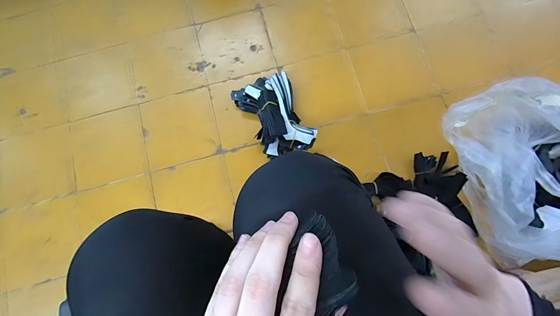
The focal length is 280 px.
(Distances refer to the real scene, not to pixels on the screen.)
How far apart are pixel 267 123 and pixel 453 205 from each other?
475 millimetres

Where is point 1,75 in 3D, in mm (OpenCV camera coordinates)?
(-786, -232, 779)

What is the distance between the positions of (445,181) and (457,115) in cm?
15.5

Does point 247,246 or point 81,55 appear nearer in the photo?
point 247,246

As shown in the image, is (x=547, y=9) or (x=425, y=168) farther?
(x=547, y=9)

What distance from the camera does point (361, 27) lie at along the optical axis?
0.776 m

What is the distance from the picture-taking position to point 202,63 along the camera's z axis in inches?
30.42

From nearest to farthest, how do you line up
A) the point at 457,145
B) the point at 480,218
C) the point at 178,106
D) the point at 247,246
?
the point at 247,246
the point at 457,145
the point at 480,218
the point at 178,106

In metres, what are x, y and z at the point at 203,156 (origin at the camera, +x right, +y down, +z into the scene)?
(-0.200, -0.005, 0.723)

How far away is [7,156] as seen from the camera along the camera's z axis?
73.1 cm

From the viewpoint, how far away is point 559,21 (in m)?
0.768

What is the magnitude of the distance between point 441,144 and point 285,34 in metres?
0.512

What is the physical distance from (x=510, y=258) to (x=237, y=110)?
0.704 m

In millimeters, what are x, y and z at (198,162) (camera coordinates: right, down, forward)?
(-211, 11, 718)

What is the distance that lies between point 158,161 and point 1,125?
1.505 feet

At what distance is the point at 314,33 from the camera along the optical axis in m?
0.785

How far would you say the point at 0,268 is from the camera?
682 mm

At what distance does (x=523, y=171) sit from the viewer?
21.02 inches

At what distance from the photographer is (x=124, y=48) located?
78.4cm

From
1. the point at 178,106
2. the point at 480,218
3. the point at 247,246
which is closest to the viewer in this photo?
the point at 247,246

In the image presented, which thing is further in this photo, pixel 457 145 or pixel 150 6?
pixel 150 6

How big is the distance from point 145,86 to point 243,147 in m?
0.333

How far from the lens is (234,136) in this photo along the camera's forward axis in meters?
0.732
